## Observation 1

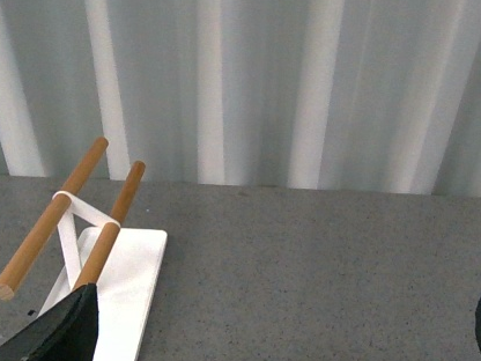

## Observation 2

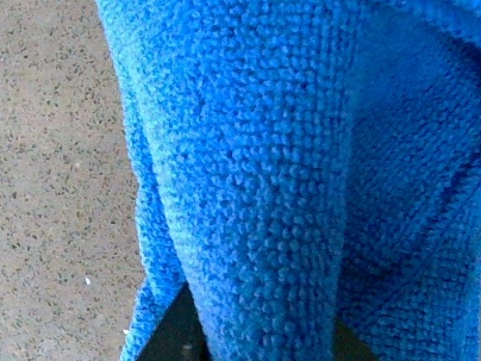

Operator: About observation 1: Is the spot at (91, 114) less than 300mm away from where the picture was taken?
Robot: No
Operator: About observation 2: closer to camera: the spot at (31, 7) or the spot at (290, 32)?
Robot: The spot at (290, 32)
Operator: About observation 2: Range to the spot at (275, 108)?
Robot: 68mm
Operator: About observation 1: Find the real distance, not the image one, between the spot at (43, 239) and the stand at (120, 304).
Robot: 143mm
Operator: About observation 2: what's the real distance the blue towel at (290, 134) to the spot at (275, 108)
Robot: 4mm
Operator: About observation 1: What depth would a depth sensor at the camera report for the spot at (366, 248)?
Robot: 581mm
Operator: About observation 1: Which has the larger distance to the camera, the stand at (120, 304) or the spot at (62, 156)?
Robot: The spot at (62, 156)
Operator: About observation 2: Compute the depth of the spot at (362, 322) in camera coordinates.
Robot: 101mm
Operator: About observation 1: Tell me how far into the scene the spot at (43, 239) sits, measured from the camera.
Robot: 352mm
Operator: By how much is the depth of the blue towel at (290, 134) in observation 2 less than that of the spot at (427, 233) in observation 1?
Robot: 551mm
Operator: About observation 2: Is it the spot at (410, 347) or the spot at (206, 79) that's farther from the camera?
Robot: The spot at (410, 347)
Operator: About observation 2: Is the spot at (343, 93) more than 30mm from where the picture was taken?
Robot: Yes
